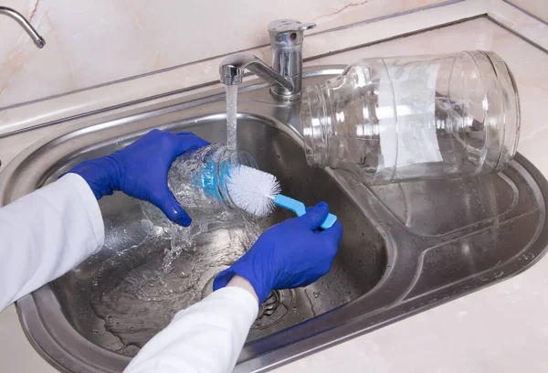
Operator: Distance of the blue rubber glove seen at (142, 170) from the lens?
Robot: 1.042 metres
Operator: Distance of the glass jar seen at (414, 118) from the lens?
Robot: 0.972 metres
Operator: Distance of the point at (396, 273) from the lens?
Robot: 0.932 metres
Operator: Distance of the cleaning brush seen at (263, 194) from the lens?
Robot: 1.003 metres
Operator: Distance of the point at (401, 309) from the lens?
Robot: 0.881 metres
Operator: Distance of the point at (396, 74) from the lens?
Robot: 1.007 metres
